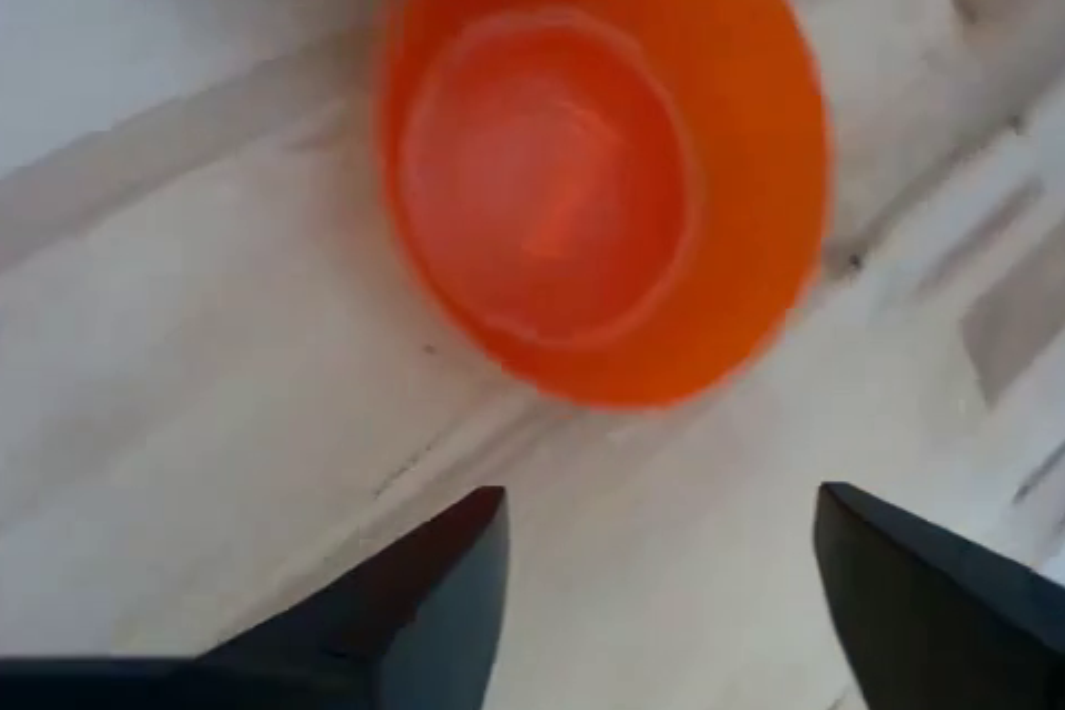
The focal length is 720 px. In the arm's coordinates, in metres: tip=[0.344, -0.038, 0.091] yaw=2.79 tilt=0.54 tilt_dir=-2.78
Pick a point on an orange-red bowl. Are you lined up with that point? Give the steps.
Orange-red bowl: pixel (595, 189)
Where the gripper would land: (471, 465)
Error right in the picture ≈ 0.034 m
Error up in the picture ≈ 0.076 m
Picture right, in the arm's axes = (cos(yaw), sin(yaw)) = (cos(2.79), sin(2.79)) = (-0.939, 0.344)
Picture up, in the arm's axes = (-sin(yaw), cos(yaw)) = (-0.344, -0.939)
Move = error right · picture right + error up · picture up = 0.034 · (-0.939, 0.344) + 0.076 · (-0.344, -0.939) = (-0.058, -0.060) m
Target = tip + move = (0.344, -0.038) + (-0.058, -0.060) = (0.286, -0.098) m
Distance to move = √((-0.058)² + (-0.060)²) = 0.083 m
Lined up (within 0.02 m)? 0.083 ≥ 0.02, so no
